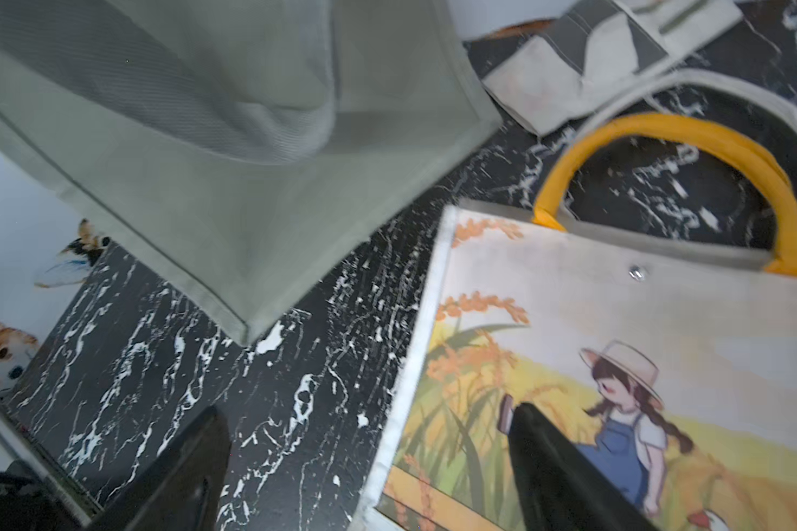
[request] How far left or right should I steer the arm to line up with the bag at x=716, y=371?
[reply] 8.5 inches to the right.
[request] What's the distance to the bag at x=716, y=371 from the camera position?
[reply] 9.0 inches.
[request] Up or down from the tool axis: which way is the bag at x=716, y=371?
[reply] Down.
